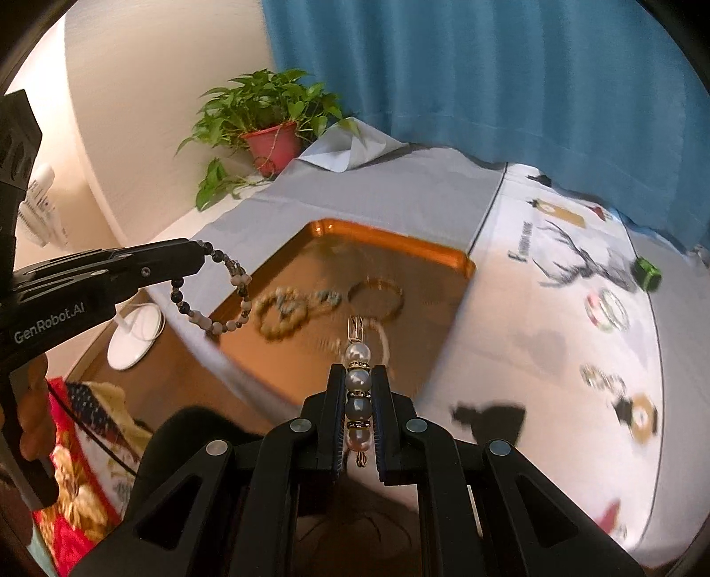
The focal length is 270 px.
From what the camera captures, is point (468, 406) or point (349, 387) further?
point (468, 406)

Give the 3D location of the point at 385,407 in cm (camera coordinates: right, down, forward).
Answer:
(1.0, 3.5, 8.4)

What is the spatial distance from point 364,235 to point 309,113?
15.38 inches

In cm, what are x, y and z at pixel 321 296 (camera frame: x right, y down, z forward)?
(-3.9, -0.4, 30.6)

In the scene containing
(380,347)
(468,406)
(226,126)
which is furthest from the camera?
(226,126)

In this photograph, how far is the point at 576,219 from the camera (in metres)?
0.377

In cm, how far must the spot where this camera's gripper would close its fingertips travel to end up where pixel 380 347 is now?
12.4

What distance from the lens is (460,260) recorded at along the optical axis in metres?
0.312

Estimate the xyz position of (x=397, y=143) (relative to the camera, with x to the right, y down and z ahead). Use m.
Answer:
(0.103, -0.387, 0.587)

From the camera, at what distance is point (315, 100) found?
1.605 feet

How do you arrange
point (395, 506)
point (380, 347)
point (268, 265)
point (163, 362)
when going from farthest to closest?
point (163, 362) > point (268, 265) > point (380, 347) > point (395, 506)

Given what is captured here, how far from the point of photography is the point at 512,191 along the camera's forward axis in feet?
1.502

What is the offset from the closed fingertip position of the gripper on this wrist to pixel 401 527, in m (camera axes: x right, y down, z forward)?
(0.032, 0.128, 0.015)

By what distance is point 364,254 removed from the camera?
35.5 cm

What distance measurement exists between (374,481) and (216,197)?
0.706 m

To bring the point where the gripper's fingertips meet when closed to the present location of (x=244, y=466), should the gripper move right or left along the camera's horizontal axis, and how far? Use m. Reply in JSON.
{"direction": "left", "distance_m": 0.032}

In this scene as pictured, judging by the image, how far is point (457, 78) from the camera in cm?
44.5

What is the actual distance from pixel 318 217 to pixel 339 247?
0.341ft

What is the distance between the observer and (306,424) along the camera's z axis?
0.076 metres

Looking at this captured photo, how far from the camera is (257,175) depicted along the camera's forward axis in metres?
0.690

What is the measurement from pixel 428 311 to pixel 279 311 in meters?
0.161

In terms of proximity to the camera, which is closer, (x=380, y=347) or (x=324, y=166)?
(x=380, y=347)

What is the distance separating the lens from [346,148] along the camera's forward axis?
58.8 cm

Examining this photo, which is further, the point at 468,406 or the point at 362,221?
the point at 362,221

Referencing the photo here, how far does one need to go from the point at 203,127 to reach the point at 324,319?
609 millimetres

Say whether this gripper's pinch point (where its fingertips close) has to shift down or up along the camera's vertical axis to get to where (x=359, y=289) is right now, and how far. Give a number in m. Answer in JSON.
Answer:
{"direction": "up", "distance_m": 0.049}

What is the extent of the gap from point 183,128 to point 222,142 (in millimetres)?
118
